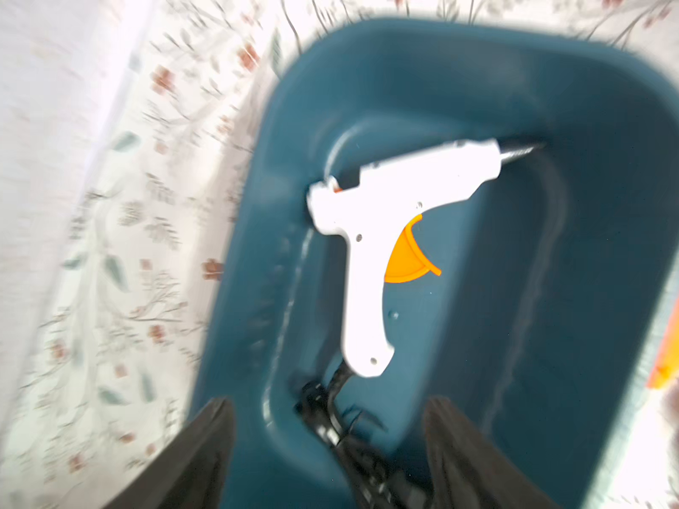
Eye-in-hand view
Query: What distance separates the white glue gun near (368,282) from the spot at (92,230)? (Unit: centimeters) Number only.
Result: 23.5
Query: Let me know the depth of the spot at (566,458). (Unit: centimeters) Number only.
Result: 11.8
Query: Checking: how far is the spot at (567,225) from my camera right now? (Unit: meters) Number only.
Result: 0.146
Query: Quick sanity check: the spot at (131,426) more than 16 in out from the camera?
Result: no
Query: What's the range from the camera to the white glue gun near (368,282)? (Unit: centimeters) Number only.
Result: 16.1
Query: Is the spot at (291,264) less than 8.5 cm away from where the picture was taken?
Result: no
